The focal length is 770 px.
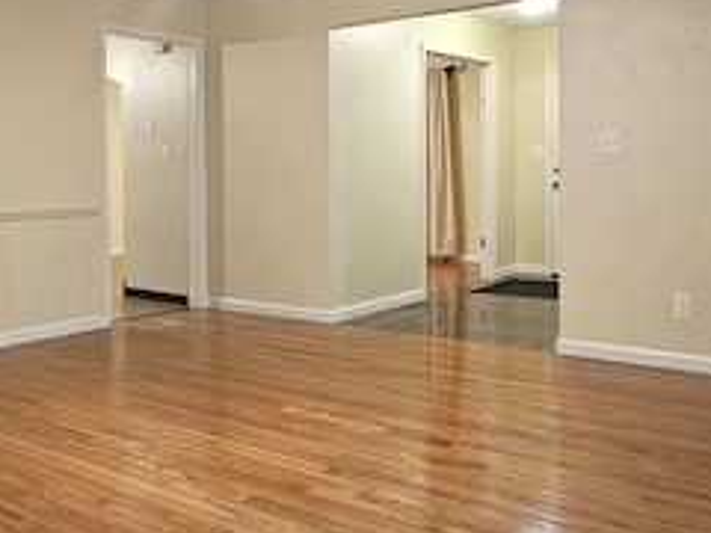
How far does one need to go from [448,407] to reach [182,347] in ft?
6.38

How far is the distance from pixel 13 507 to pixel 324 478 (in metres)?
1.00

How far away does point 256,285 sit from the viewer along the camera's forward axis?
233 inches

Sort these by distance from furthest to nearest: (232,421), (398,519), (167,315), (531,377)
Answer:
(167,315)
(531,377)
(232,421)
(398,519)

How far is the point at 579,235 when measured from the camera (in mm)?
4356

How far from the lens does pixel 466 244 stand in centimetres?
836

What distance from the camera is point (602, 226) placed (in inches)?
168

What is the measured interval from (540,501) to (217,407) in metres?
1.60

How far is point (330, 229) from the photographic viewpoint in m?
5.48

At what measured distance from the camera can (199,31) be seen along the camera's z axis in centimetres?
588

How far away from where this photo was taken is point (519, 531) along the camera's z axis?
236 centimetres

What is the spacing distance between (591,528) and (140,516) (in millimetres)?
1360

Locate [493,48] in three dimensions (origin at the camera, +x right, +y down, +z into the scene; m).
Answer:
(1.30, -2.07, 7.10)

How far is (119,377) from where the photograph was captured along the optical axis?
4.12 meters

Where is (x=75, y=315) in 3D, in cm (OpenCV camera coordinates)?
(-190, 31, 528)

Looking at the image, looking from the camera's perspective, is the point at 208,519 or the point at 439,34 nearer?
the point at 208,519

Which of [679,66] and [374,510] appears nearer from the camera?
[374,510]

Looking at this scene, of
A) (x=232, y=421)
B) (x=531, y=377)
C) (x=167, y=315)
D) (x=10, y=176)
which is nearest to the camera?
(x=232, y=421)

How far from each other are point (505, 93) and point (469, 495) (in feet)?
18.1

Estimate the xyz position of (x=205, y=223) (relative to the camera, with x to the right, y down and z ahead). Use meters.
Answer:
(-1.18, -0.36, 6.08)

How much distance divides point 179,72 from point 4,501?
423 cm

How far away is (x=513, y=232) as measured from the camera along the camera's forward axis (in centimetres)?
768
